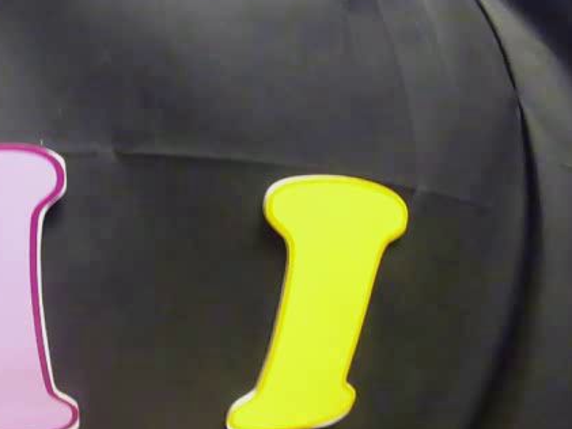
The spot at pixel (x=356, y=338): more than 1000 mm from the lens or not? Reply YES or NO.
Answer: NO
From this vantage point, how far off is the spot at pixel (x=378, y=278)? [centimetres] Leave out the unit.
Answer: 45.3
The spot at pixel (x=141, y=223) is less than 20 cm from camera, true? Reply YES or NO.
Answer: NO
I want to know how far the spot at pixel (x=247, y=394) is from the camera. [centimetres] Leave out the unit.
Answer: 39.7
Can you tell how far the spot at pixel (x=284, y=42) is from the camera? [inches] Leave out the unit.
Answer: 15.4
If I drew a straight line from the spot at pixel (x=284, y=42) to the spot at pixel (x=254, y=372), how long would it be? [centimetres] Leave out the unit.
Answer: 35.4
